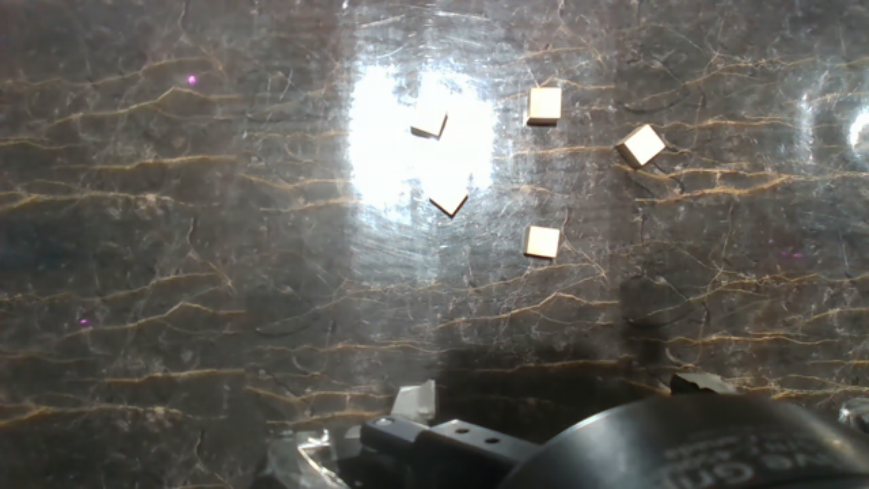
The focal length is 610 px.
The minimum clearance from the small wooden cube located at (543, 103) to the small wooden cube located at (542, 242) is 69 millimeters.
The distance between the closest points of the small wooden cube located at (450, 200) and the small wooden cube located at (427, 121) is 35 millimeters.
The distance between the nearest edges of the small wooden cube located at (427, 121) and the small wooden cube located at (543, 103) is 54 millimeters.
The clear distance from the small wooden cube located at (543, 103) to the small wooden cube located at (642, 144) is 43 millimeters.
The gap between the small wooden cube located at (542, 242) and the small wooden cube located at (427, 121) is 87 millimeters.
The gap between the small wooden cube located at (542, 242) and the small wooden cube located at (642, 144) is 66 millimeters.
